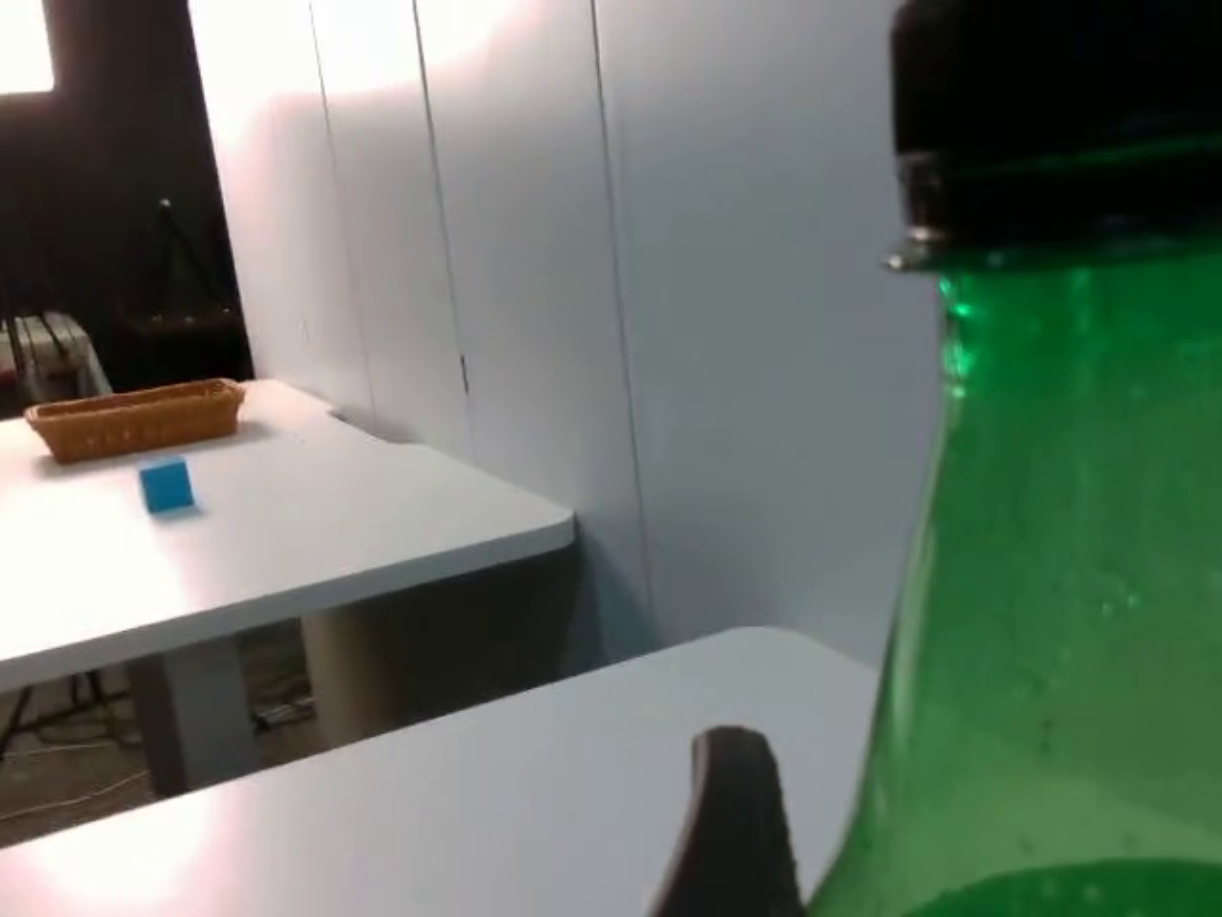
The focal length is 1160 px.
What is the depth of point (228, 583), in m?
1.01
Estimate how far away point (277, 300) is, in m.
2.11
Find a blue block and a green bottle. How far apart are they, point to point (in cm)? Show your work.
Blue block: at (165, 488), depth: about 132.3 cm
Green bottle: at (1041, 633), depth: about 10.6 cm
Gap across the image: about 54.0 cm
Depth gap = 132.3 - 10.6 = 121.7 cm
Straight-line distance = sqrt(gap across the image^2 + depth gap^2) = sqrt(54.0^2 + 121.7^2) = 133.1 cm
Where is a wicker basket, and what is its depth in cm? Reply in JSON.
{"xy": [140, 419], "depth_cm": 167.5}
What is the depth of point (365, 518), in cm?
117.7
